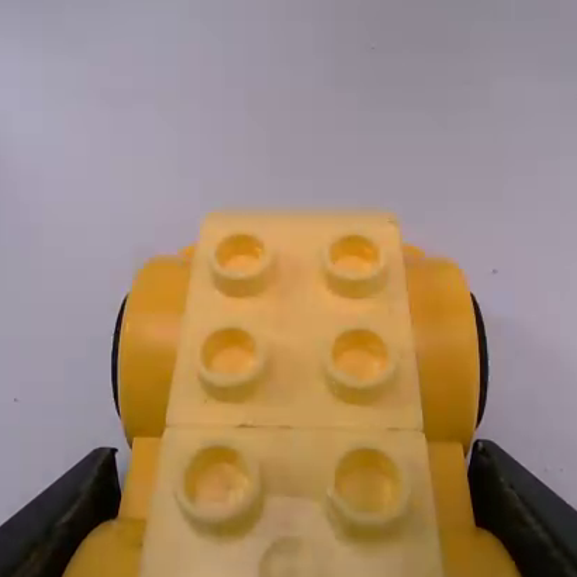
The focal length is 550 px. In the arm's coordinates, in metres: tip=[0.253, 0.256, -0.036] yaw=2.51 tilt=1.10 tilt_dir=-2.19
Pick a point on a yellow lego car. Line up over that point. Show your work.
Yellow lego car: pixel (293, 387)
Going straight down, the gripper lands at: (295, 477)
Offset right in the image ≈ 0.001 m
Offset up in the image ≈ 0.001 m
Image right, in the arm's axes = (cos(yaw), sin(yaw)) = (cos(2.51), sin(2.51)) = (-0.807, 0.590)
Image up, in the arm's axes = (-sin(yaw), cos(yaw)) = (-0.590, -0.807)
Move = offset right × image right + offset up × image up = 0.001 × (-0.807, 0.590) + 0.001 × (-0.590, -0.807) = (-0.001, 0.000) m
Goal = tip + move = (0.253, 0.256) + (-0.001, 0.000) = (0.252, 0.256) m
Distance to move = √((-0.001)² + 0.000²) = 0.001 m
Lined up before moving (within 0.02 m)? 0.001 < 0.02, so yes
